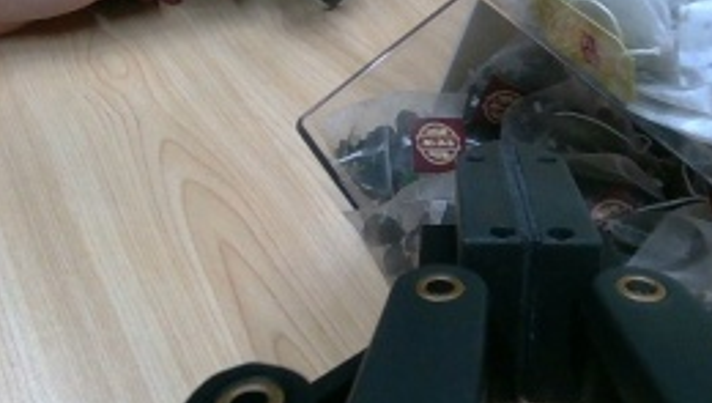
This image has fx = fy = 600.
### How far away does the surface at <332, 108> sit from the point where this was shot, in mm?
Somewhere near 203 millimetres.

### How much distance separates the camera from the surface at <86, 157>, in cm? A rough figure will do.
About 29 centimetres.

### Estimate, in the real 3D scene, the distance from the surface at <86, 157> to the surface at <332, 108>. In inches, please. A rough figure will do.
I get 6 inches.

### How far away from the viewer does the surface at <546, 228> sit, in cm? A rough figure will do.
I'd estimate 8 centimetres.

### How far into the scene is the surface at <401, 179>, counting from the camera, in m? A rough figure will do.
About 0.20 metres.

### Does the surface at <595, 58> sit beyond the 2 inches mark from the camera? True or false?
true

